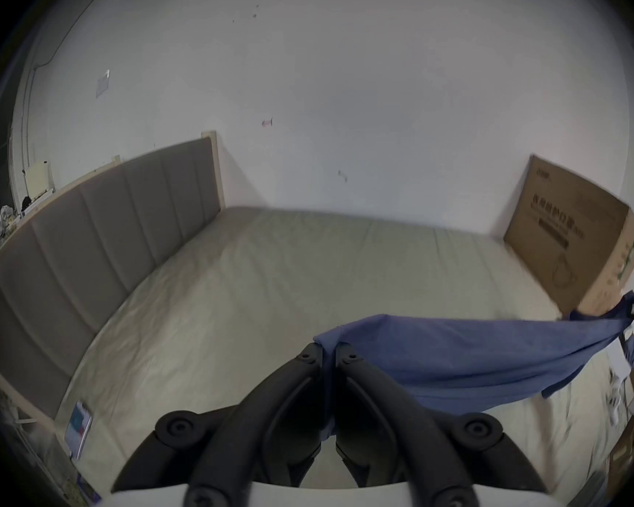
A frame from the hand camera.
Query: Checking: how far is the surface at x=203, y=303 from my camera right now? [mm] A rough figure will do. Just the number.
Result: 461
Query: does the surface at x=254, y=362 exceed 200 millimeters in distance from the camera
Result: Yep.
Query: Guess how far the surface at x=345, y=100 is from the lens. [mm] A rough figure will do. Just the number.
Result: 672
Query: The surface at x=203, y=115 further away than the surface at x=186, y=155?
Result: Yep.
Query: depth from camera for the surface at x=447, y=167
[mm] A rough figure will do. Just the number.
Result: 738
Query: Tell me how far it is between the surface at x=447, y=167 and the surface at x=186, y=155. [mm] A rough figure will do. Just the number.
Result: 1072
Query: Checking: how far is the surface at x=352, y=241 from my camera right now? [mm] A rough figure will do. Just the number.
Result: 715
